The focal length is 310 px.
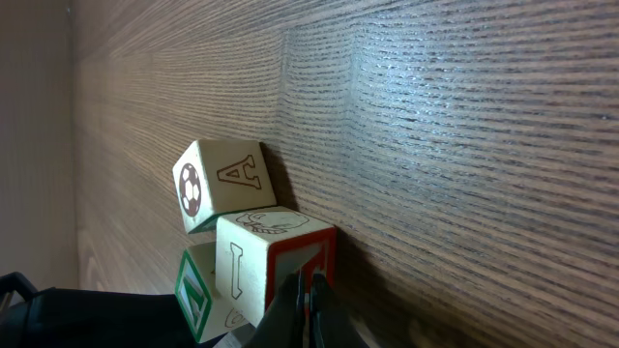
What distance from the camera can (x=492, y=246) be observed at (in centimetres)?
7.2

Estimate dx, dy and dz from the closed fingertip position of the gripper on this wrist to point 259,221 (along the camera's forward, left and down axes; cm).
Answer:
(0.9, 1.5, -1.9)

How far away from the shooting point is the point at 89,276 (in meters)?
0.524

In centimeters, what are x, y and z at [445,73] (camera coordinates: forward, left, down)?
(7.8, -3.5, -2.5)

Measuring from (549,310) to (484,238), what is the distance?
18mm

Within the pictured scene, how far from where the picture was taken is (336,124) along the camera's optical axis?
4.16 inches

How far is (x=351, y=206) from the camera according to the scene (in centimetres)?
10.3

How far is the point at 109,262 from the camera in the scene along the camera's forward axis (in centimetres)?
39.3

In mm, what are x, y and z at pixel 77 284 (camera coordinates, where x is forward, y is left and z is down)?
(629, 464, 226)

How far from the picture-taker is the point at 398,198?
9.0cm

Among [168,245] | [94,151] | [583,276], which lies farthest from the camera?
[94,151]

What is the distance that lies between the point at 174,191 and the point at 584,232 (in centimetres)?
21.3

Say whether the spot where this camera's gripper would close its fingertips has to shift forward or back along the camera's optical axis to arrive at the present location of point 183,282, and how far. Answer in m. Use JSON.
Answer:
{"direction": "forward", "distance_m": 0.038}

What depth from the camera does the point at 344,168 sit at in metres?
0.104

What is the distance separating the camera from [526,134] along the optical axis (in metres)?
0.067

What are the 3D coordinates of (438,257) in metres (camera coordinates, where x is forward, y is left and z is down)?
(0.082, -0.035, 0.022)

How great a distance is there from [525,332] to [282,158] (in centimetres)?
9.2

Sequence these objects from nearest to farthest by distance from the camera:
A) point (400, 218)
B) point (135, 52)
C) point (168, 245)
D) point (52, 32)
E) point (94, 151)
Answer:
point (400, 218)
point (168, 245)
point (135, 52)
point (94, 151)
point (52, 32)

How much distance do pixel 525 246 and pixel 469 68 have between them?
4.2 cm

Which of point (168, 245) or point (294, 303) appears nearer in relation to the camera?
point (294, 303)

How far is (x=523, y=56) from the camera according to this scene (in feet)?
0.217

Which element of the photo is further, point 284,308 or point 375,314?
point 375,314

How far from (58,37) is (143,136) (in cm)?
46.4

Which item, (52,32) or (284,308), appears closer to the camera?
(284,308)

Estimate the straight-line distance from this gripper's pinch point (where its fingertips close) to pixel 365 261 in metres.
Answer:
0.020

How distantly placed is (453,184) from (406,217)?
16 millimetres

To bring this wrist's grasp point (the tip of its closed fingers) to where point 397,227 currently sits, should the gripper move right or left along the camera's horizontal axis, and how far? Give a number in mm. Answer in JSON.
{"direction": "right", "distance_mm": 27}
